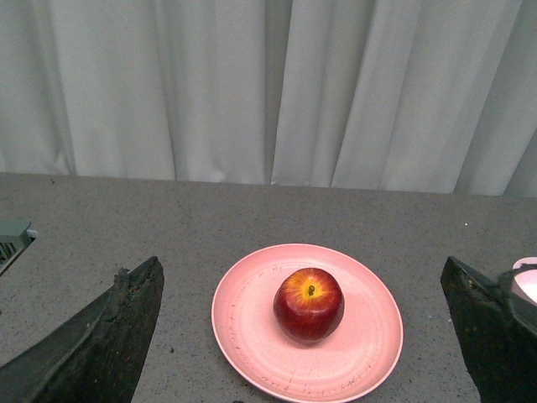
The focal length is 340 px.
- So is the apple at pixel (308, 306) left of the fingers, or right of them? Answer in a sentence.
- To center on the apple at pixel (308, 306), the arm must translate right.
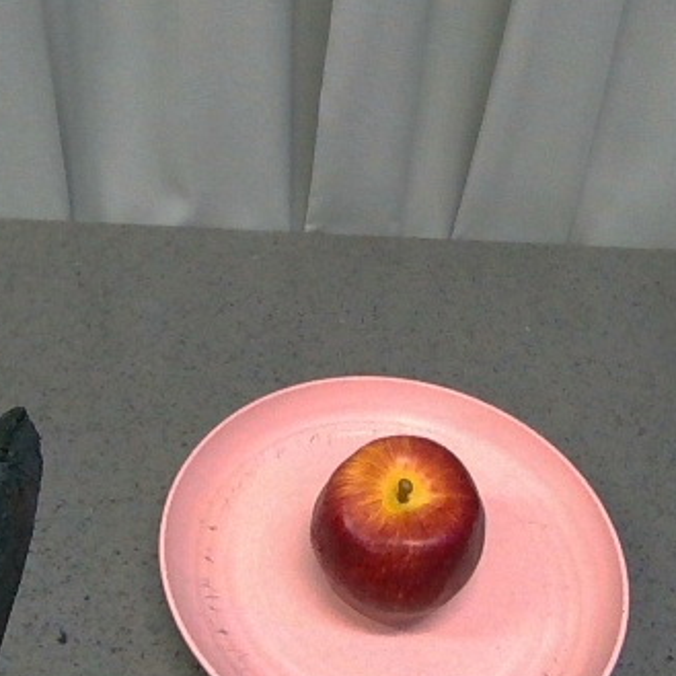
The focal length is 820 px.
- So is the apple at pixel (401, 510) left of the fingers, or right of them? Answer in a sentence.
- To center on the apple at pixel (401, 510), the arm must translate right.
